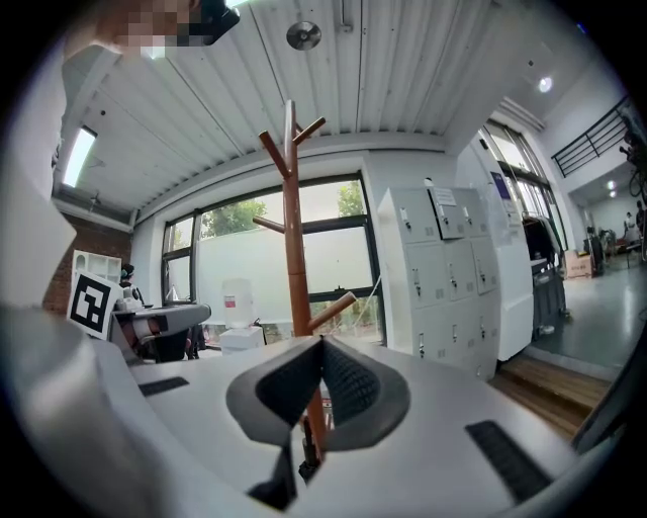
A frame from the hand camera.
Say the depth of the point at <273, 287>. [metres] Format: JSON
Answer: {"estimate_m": 1.77}
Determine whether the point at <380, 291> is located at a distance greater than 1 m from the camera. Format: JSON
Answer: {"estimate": true}
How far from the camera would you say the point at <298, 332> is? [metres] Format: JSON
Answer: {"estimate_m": 0.24}
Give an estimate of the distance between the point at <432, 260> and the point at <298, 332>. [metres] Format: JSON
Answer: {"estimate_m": 1.07}
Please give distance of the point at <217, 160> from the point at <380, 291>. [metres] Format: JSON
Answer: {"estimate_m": 2.68}
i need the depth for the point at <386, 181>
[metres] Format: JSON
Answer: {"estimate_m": 1.56}
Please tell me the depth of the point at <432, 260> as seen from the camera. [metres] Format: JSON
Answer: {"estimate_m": 0.94}
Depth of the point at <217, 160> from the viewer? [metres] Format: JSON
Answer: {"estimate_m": 1.58}
